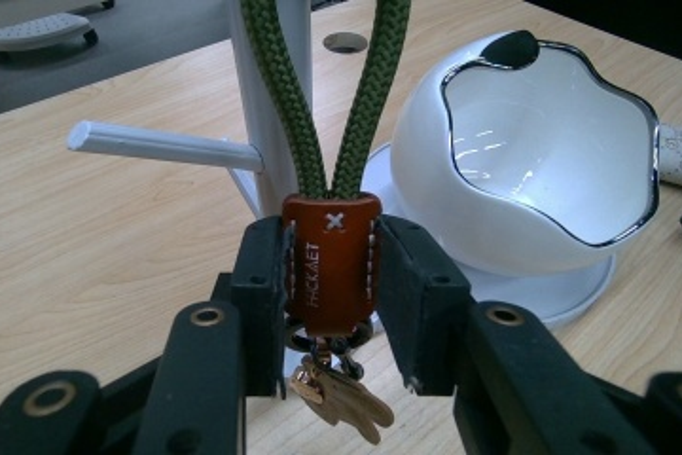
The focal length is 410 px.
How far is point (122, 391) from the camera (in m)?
0.066
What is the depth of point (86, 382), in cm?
6.0
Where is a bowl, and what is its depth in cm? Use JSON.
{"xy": [542, 143], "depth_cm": 26.2}
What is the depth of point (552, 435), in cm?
4.9
